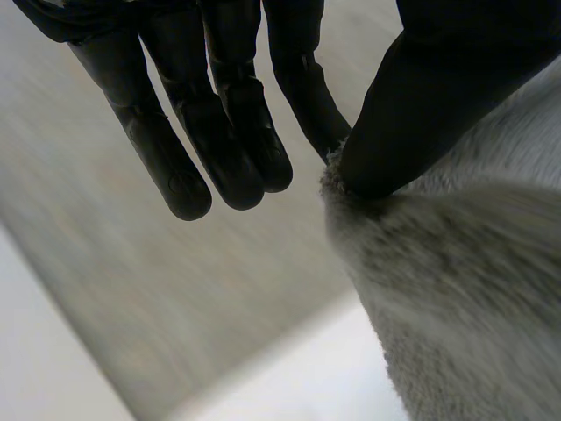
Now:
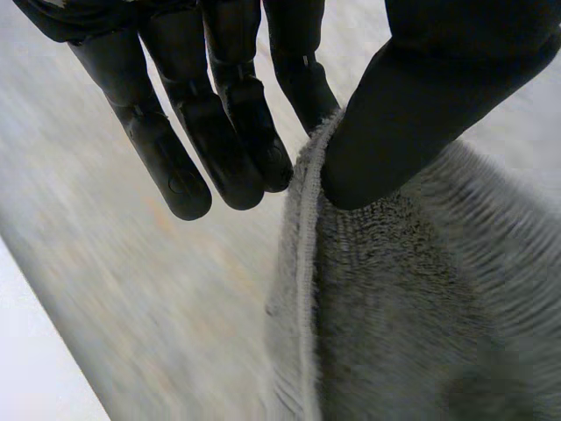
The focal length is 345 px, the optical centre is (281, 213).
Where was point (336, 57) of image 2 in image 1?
out of view
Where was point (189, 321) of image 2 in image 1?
[100, 176]
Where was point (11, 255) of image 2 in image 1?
out of view
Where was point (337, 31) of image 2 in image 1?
out of view
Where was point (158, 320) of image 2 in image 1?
[68, 170]
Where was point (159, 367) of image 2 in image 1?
[67, 212]
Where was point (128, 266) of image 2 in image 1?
[39, 113]
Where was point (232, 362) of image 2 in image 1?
[138, 217]
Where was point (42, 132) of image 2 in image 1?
out of view
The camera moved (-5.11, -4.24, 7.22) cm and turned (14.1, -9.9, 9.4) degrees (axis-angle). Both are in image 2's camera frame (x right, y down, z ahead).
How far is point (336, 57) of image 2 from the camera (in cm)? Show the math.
Same point in image 1: out of view, so can't triangulate
Estimated depth ≈ 65.6 cm
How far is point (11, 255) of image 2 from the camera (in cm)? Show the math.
Same point in image 1: out of view, so can't triangulate
Estimated depth ≈ 53.9 cm
